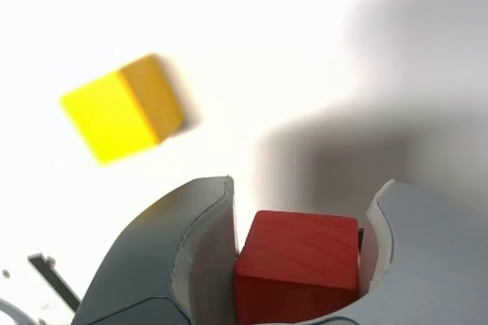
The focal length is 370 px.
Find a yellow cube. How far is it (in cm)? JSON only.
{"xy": [128, 110], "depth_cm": 17.3}
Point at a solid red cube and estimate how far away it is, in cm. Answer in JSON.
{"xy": [282, 284], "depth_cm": 10.8}
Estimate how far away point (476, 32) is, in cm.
15.8
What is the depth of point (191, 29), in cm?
18.5
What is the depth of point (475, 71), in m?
0.17
